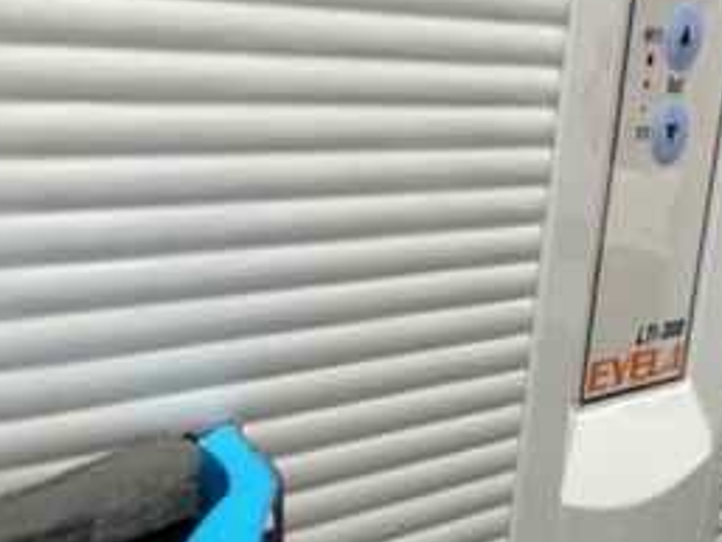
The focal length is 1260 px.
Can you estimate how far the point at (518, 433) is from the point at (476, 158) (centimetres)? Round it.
Around 6 cm.

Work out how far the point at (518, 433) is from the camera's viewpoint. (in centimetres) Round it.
Depth: 26 cm.

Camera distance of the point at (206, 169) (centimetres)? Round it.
Somewhere near 19 cm.

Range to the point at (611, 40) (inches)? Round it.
Its depth is about 10 in.

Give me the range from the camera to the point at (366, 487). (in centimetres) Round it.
23 cm, roughly.

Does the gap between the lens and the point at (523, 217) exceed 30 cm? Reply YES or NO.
NO

